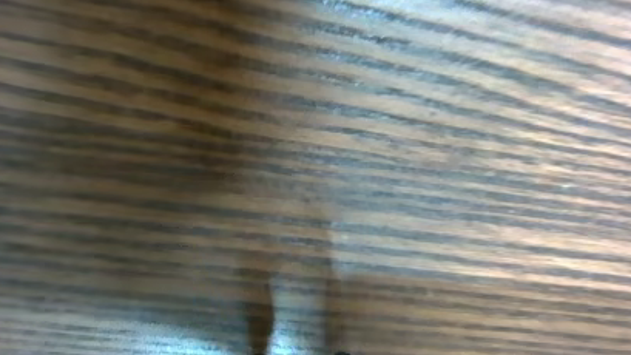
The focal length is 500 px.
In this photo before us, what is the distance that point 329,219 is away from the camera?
0.089m

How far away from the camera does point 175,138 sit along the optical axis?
7.9cm

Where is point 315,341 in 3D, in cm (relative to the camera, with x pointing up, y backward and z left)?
(-3.3, -9.8, 0.0)

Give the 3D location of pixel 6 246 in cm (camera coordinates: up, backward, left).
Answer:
(-1.2, -8.2, 5.2)

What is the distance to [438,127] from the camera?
0.085 metres

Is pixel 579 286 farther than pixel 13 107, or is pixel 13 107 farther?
pixel 579 286

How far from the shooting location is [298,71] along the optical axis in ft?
0.257

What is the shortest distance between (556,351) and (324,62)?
8.1cm

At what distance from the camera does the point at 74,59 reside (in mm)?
73

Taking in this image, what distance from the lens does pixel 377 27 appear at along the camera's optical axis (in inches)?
3.06

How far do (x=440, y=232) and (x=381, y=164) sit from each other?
0.018m

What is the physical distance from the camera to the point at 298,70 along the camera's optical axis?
0.257 feet

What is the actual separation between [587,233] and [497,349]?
3.0 centimetres

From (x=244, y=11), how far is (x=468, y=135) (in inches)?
1.65

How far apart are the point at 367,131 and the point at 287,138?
0.013 m

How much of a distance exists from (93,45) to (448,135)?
0.058 metres

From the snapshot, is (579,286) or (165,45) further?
(579,286)

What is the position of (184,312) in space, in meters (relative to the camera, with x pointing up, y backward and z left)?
(-0.025, -0.091, 0.024)

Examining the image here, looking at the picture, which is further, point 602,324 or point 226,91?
point 602,324

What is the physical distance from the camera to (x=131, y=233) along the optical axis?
8.4 cm

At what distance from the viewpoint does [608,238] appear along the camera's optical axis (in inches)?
3.89
